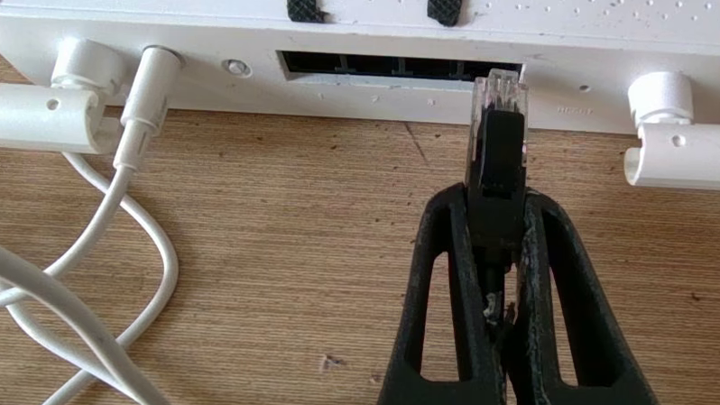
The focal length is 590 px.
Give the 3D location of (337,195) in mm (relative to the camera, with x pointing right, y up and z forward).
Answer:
(-5, 2, 158)

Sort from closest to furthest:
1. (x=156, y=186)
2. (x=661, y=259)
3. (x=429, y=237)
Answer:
(x=429, y=237)
(x=661, y=259)
(x=156, y=186)

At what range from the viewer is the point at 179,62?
15.6cm

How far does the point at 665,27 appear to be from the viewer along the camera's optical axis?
0.13 meters

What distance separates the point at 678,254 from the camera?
0.14 meters

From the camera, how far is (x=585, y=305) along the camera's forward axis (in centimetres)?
9.0

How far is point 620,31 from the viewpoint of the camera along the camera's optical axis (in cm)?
12.8

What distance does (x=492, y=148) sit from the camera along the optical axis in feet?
0.37

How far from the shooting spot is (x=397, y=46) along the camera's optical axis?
139 millimetres

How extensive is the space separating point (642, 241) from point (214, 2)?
12.2 centimetres

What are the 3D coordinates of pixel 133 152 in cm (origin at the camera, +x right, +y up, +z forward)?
(-5.3, 1.2, 14.6)

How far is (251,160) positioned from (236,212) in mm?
16

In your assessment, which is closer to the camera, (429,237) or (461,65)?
(429,237)

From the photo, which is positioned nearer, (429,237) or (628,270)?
(429,237)

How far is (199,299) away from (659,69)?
4.99 inches

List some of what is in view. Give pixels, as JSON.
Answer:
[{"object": "thick black ethernet cable", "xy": [498, 147]}]

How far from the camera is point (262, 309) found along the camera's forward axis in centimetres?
14.8

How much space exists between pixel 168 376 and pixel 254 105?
7.6 cm
